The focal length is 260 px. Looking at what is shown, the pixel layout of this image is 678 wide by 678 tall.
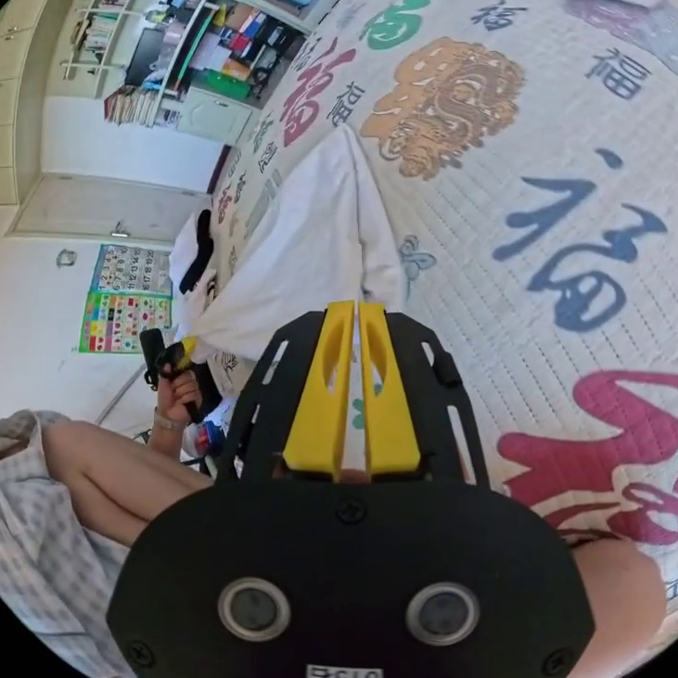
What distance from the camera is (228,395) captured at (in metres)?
0.53

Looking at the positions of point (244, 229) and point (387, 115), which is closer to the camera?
point (387, 115)

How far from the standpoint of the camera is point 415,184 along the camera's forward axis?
0.18m

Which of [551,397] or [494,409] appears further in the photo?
[494,409]

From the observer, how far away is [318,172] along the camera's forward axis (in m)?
0.25

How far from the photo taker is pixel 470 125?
0.444ft

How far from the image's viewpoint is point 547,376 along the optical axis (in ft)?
0.39

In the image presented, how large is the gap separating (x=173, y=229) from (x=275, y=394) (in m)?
2.41

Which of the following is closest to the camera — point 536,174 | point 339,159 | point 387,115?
point 536,174

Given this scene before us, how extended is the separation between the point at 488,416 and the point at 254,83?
2459 mm

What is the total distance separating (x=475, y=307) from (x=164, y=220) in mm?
2478

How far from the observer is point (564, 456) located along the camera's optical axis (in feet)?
0.36

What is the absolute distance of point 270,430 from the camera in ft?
0.23

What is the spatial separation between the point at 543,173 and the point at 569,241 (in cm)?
4.6

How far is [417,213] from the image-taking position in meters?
0.18

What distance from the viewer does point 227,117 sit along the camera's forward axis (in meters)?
1.27

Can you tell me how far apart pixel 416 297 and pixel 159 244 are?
85.79 inches

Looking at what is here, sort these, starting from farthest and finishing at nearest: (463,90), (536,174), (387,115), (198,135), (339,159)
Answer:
(198,135)
(339,159)
(387,115)
(463,90)
(536,174)

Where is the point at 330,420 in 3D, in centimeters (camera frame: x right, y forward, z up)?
(-0.2, 7.2, -2.3)

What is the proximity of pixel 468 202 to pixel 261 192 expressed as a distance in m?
0.37

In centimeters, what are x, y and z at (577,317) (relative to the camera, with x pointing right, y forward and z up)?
(12.9, 10.5, 0.8)

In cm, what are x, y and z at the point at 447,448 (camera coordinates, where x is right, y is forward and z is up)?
(2.8, 6.2, -2.9)

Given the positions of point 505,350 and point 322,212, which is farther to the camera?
point 322,212
